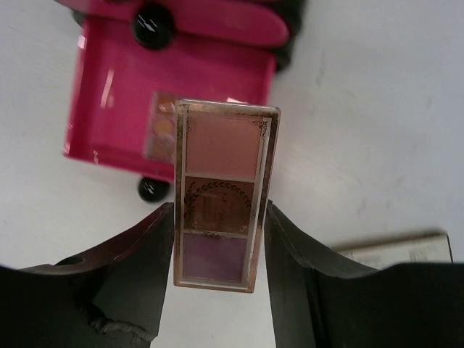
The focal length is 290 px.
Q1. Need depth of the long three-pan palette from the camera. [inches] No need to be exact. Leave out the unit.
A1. 5

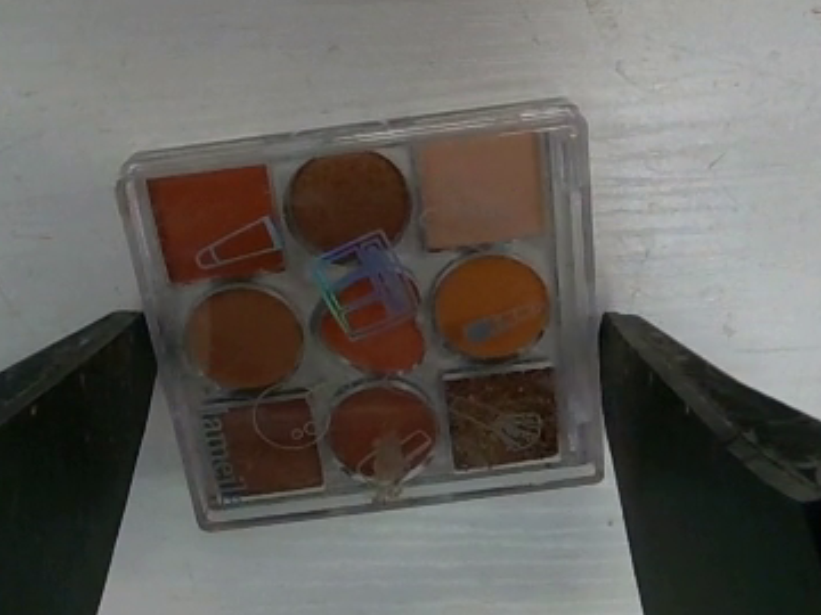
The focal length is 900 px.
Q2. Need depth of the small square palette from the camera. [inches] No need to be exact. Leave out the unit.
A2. 6

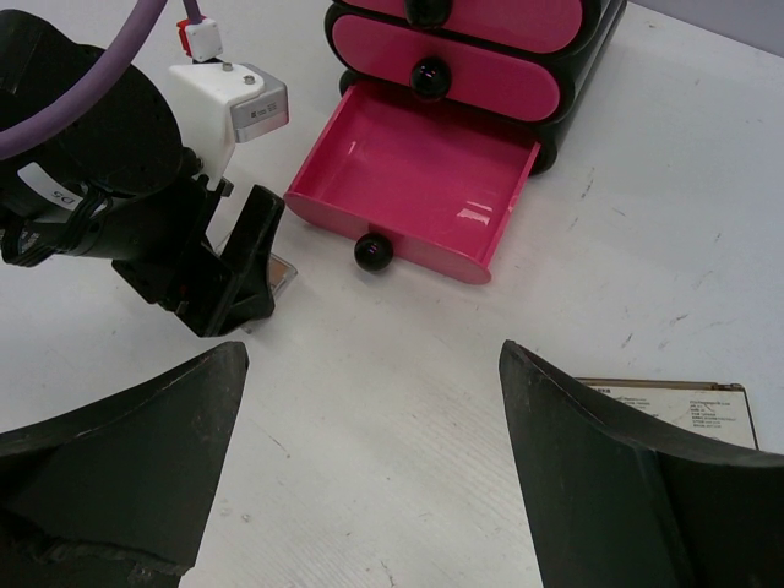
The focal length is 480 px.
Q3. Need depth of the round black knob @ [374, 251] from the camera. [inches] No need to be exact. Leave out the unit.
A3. 14

